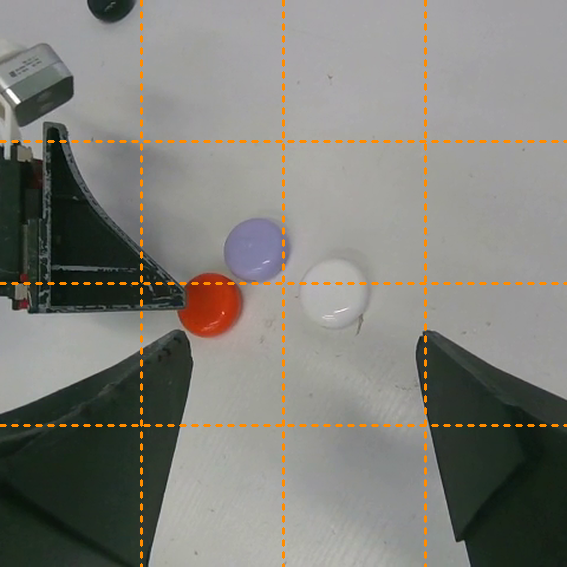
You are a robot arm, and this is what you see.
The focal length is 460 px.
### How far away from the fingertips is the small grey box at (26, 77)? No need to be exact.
24 cm.

